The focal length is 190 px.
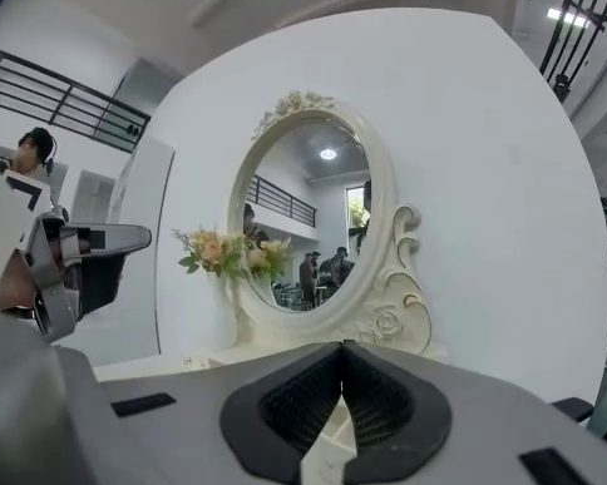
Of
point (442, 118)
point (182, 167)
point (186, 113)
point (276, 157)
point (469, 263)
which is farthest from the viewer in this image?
point (186, 113)

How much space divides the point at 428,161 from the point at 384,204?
0.505ft

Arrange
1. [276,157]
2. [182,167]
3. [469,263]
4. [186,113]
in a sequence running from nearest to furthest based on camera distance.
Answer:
[469,263], [276,157], [182,167], [186,113]

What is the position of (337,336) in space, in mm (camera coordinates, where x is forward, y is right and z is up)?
(376, 68, -203)

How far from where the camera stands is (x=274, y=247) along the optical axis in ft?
2.04

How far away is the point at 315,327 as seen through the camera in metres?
0.39

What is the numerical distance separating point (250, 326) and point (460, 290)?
0.53 m

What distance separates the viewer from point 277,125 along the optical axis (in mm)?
568

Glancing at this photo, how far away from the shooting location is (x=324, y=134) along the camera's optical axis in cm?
52.1

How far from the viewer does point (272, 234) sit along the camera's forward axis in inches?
24.59

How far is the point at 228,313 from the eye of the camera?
483mm

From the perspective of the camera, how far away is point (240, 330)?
0.54 meters

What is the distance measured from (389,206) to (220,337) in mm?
508

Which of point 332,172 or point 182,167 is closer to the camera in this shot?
point 332,172

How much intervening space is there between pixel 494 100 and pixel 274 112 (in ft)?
2.11

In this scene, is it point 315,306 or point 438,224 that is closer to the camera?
point 438,224

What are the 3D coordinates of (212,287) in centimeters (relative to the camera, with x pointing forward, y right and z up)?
(47.9, -23.9, -11.5)

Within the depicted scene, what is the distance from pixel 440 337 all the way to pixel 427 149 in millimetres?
408

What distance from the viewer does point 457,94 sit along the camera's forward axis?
0.31 meters

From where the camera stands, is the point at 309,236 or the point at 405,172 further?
the point at 309,236

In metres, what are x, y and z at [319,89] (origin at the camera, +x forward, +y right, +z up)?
(0.544, 0.032, 0.517)

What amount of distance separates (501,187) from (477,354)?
13.68 inches

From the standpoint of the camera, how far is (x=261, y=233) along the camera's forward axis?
644 mm
